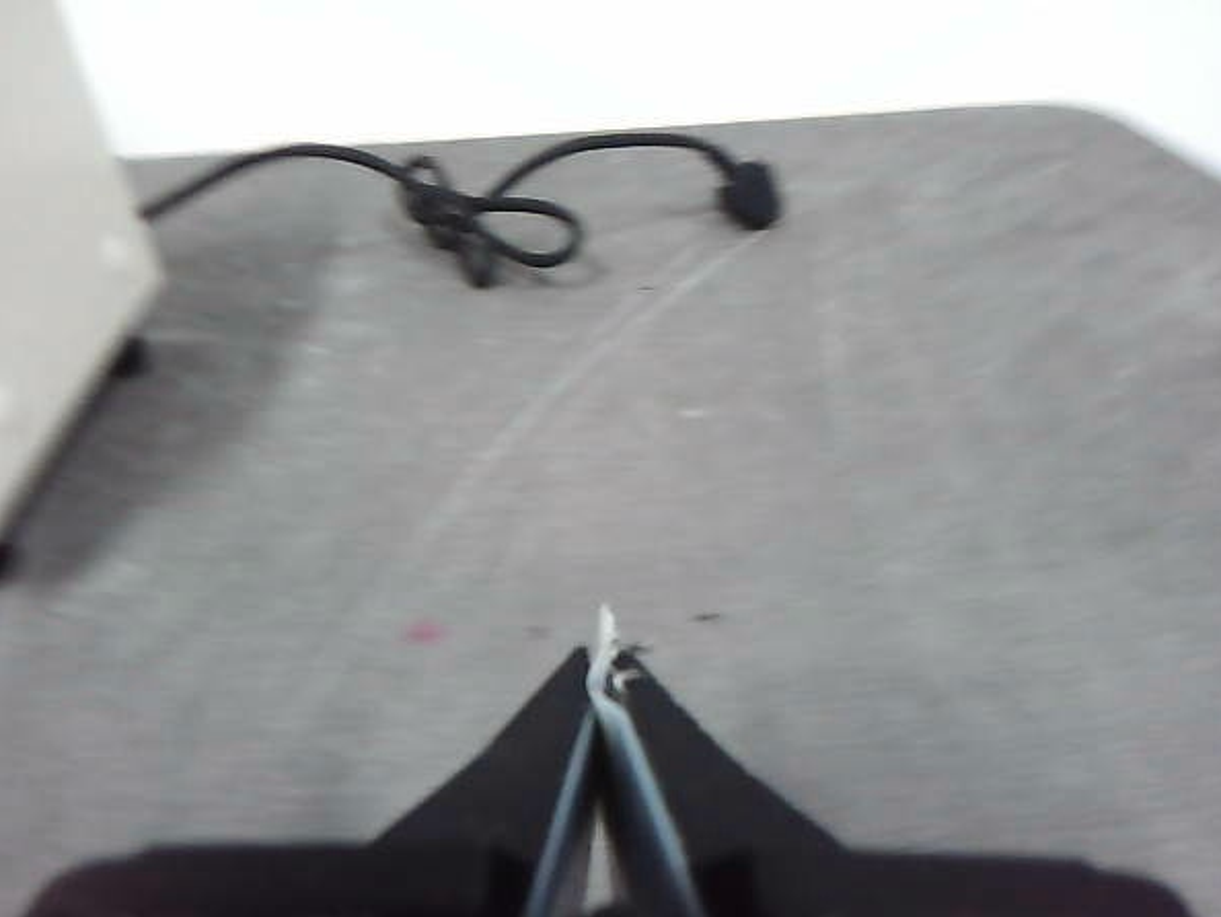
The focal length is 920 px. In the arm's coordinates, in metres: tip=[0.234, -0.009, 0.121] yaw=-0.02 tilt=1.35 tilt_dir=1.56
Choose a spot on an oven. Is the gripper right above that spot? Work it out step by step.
Oven: at (23, 266)
Where the gripper would land: below the image
Gap right in the image ≈ -0.201 m
Gap up in the image ≈ 0.225 m
Image right, in the arm's axes = (cos(yaw), sin(yaw)) = (cos(-0.02), sin(-0.02)) = (1.000, -0.020)
Image up, in the arm's axes = (-sin(yaw), cos(yaw)) = (0.020, 1.000)
Move = gap right × image right + gap up × image up = -0.201 × (1.000, -0.020) + 0.225 × (0.020, 1.000) = (-0.197, 0.229) m
Goal = tip + move = (0.234, -0.009) + (-0.197, 0.229) = (0.037, 0.220) m
Length of the move = √((-0.197)² + 0.229²) = 0.302 m
Lined up (within 0.02 m)? 0.302 ≥ 0.02, so no
